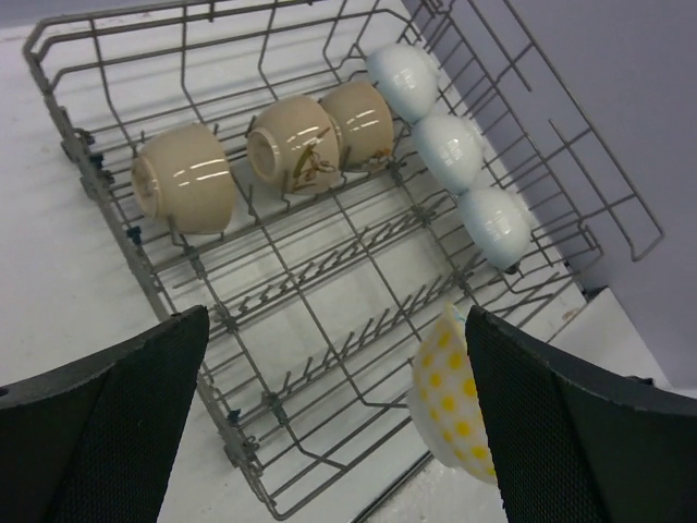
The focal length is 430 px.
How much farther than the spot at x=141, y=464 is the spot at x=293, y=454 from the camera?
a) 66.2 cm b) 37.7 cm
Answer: b)
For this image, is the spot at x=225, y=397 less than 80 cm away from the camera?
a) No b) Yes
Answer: b)
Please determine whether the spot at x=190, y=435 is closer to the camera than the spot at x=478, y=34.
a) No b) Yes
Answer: b)
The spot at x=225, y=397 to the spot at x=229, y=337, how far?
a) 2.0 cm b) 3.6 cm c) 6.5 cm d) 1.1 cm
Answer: c)
